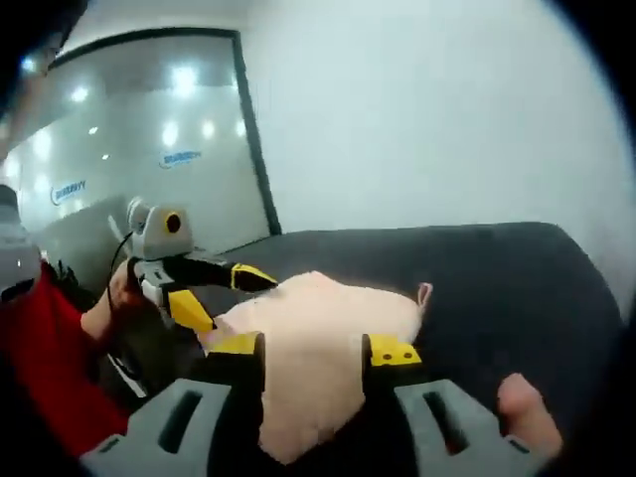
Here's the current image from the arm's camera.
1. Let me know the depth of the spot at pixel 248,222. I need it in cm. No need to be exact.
112
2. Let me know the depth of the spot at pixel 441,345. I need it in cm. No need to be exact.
14
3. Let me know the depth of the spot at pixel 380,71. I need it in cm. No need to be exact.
51
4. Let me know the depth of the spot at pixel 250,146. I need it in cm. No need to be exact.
110
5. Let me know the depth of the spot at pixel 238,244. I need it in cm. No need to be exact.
107
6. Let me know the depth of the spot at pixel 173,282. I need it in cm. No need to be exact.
16
